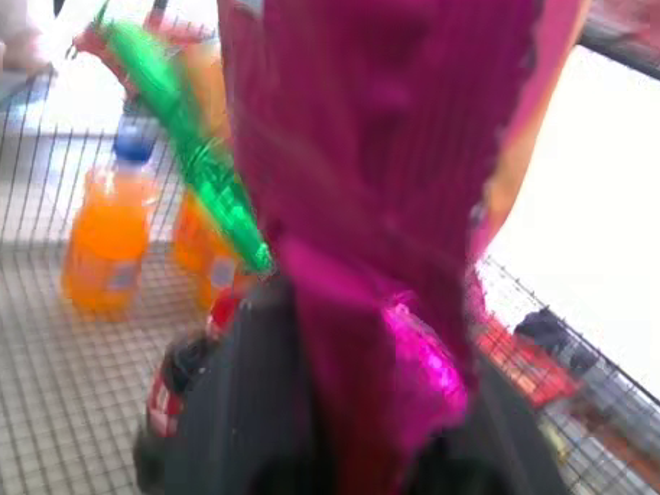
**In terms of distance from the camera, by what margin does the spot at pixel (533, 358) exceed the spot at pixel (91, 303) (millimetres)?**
Approximately 161 millimeters.

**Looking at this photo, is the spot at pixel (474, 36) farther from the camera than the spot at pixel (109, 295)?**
No.

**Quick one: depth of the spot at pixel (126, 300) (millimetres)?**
Approximately 461 millimeters.

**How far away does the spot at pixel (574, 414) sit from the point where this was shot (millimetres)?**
Approximately 606 millimeters.

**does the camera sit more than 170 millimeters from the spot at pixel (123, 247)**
Yes.

